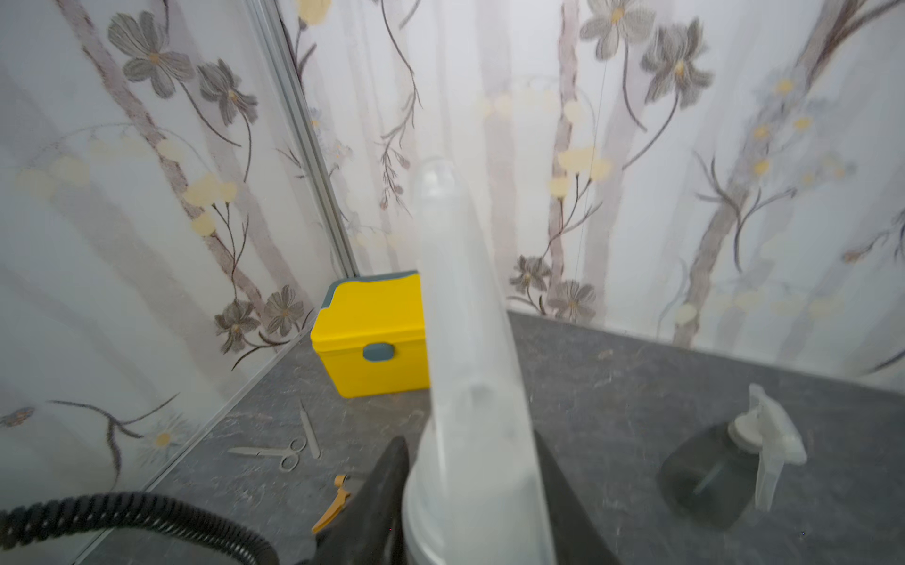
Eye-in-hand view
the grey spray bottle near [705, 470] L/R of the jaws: right
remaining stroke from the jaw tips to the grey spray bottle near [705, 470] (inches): 7
